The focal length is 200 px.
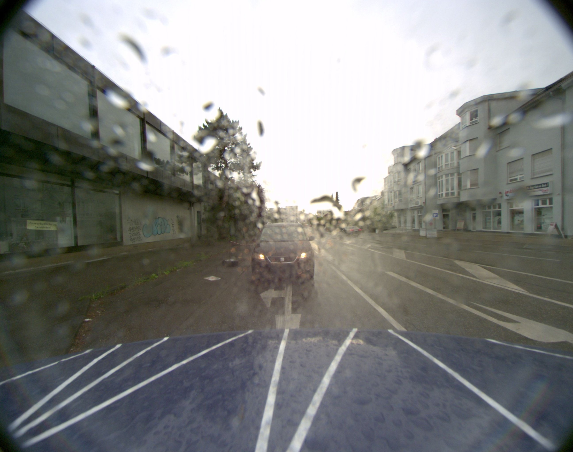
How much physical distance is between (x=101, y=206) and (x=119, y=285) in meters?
7.97

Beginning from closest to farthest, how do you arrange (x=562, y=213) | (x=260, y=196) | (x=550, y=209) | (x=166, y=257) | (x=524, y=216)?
(x=166, y=257)
(x=562, y=213)
(x=550, y=209)
(x=524, y=216)
(x=260, y=196)

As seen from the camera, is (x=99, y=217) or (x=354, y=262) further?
(x=99, y=217)

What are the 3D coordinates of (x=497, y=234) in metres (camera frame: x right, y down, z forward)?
(18.17, 0.55, 17.38)

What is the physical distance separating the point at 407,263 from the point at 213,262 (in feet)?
27.6

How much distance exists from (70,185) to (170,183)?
14.8ft

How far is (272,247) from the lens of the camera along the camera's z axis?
5722 mm

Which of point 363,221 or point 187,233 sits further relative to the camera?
point 363,221

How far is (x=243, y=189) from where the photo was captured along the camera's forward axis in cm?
2816

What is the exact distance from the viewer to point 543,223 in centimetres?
1425

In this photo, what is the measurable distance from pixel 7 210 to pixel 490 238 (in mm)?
25454

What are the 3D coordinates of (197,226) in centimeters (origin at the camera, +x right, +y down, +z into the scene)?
(-800, -17, 1795)

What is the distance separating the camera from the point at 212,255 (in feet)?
35.7

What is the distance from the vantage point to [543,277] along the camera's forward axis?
5473 mm

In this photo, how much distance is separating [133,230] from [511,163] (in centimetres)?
2741

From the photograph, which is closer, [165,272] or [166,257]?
[165,272]

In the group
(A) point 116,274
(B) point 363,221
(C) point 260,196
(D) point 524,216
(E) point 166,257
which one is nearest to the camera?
(A) point 116,274

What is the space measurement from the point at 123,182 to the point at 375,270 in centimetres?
1111

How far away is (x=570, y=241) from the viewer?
39.7ft

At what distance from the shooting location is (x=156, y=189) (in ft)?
36.5

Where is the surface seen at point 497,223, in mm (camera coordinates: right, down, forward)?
(19014, -405, 18240)

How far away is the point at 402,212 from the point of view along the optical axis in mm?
31788

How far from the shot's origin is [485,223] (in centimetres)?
2072
